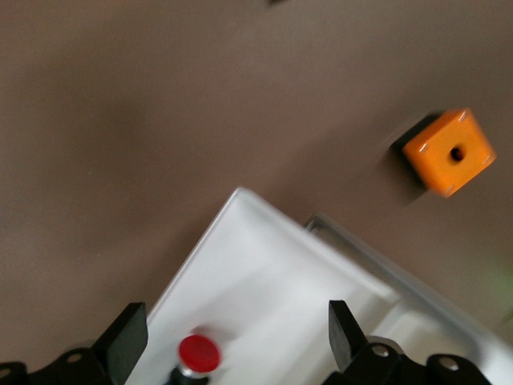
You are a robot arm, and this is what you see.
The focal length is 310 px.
Is the button at (199, 353) at a distance of less than 6 cm from the tips of the gripper fingers? Reply YES or NO.
Answer: NO
